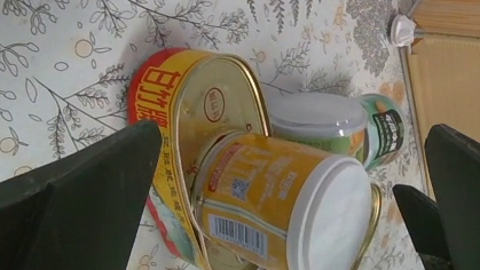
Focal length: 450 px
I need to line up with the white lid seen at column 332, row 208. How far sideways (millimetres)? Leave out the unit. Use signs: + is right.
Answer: 20
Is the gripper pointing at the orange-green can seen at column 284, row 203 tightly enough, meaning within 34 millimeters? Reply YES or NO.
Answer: NO.
